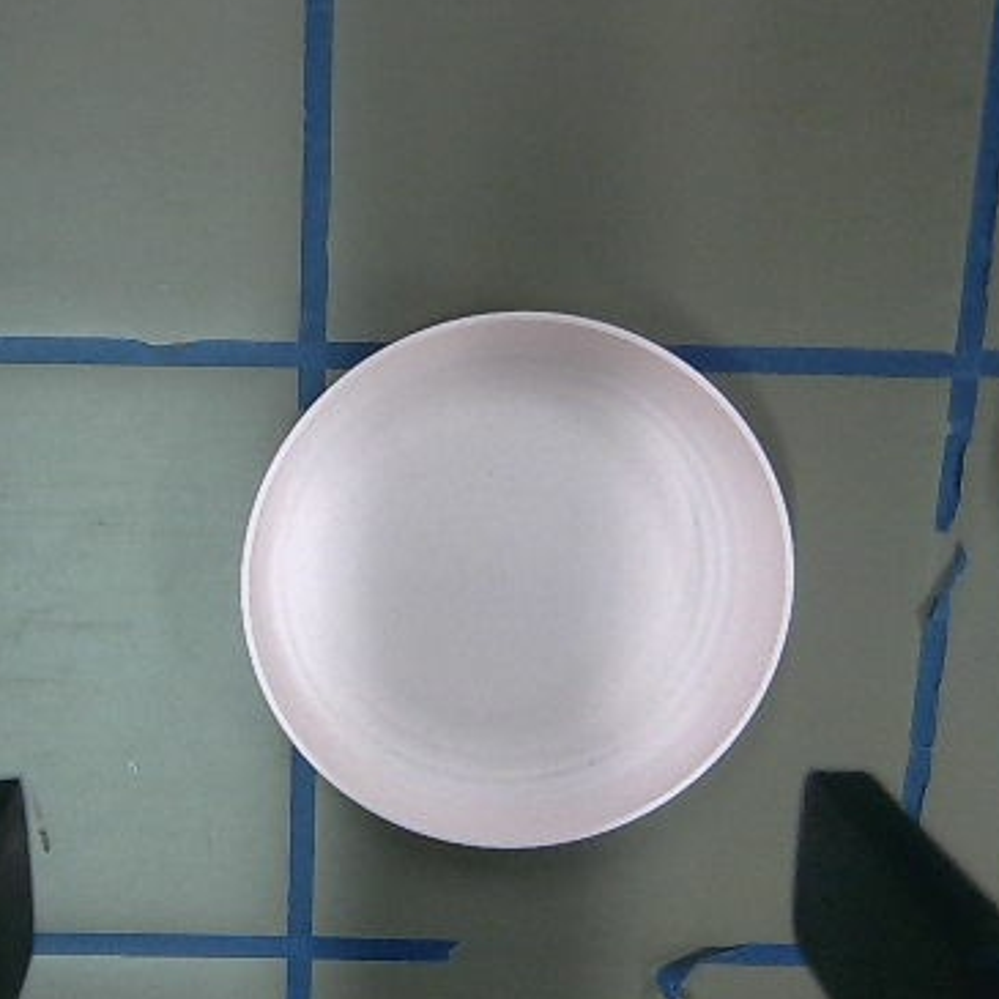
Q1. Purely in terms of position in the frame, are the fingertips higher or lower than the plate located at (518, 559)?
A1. Lower

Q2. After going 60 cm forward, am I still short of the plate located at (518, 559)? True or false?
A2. False

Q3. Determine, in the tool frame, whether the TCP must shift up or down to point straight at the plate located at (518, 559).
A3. Down

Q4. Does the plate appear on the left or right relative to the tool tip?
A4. Right

